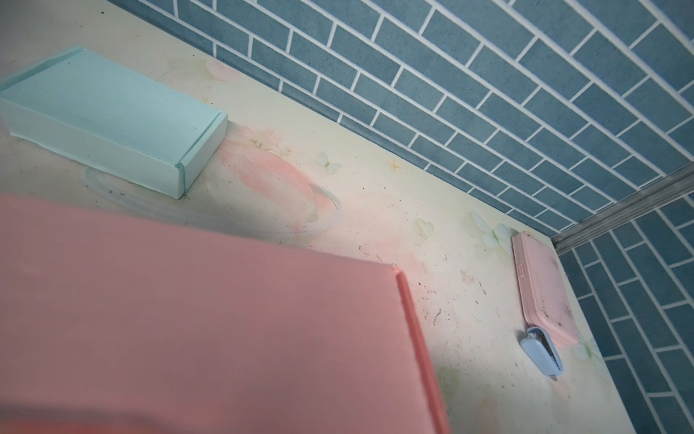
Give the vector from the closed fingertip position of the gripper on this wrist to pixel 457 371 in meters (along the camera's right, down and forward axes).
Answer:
(0.131, 0.118, 0.212)

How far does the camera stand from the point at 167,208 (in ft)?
0.851

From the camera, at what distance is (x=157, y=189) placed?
260mm

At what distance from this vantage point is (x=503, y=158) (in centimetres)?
51.7

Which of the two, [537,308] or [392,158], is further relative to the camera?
[392,158]

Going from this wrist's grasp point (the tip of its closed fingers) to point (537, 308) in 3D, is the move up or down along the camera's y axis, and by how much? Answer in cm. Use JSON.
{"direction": "down", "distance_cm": 7.3}

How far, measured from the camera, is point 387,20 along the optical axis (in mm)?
380

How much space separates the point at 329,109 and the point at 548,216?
0.585m

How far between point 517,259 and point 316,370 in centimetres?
52.0

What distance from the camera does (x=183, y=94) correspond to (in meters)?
0.293

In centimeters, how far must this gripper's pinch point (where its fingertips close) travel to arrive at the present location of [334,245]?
23.6

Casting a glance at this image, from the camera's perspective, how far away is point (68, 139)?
0.229 meters

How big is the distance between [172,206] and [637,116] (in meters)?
0.724

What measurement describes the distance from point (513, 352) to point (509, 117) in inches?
14.99

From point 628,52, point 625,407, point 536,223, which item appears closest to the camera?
point 628,52

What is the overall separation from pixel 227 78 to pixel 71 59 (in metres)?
0.188

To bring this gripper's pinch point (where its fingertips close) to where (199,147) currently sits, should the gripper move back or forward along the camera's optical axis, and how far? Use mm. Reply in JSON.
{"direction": "forward", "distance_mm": 173}

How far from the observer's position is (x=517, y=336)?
38.8 cm

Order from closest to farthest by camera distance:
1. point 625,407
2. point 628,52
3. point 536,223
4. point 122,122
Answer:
point 122,122
point 628,52
point 625,407
point 536,223

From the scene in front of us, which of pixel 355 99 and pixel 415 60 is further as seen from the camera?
pixel 355 99

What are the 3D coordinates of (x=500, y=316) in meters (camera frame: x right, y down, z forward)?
(0.236, 0.134, 0.394)

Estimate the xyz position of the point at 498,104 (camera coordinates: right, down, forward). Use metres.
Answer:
(0.264, -0.208, 0.443)

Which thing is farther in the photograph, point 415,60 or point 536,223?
point 536,223

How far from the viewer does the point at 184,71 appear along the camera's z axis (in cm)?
37.6

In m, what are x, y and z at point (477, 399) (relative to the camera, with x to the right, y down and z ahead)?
(0.152, 0.196, 0.299)

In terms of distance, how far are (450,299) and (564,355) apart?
0.241 meters

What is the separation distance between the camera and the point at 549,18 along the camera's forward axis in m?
0.352
